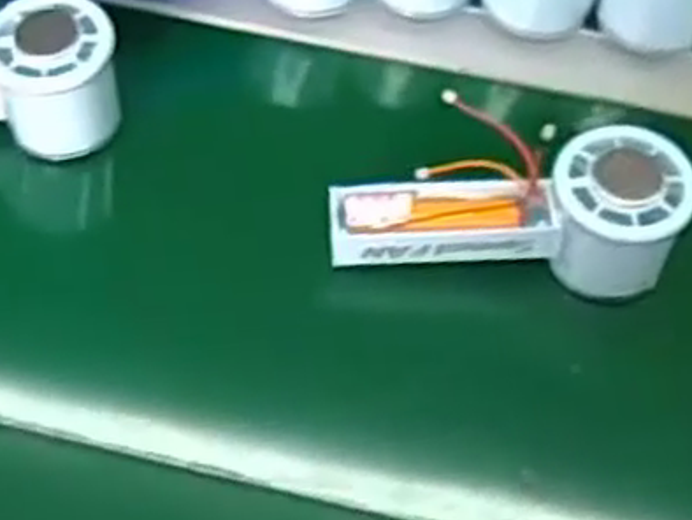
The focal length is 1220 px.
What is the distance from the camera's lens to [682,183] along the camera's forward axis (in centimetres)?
52.3

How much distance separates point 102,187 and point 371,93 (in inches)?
6.80

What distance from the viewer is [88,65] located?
0.530 m

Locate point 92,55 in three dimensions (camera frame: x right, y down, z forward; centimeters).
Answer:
(-11.3, -9.1, 53.2)

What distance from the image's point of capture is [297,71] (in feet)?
2.225

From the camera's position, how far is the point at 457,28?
25.13 inches

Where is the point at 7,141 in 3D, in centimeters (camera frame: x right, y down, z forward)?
(-16.4, -5.7, 57.8)

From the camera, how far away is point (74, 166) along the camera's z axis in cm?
59.6

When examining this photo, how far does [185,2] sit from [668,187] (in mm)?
257

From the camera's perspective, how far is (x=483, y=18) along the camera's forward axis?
2.101 ft

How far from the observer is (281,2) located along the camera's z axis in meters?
0.618

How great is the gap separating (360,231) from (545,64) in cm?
16.9

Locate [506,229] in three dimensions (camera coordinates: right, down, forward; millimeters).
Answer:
(69, -14, 541)

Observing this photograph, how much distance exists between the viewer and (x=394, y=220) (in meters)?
0.536

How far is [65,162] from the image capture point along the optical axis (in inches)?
23.30
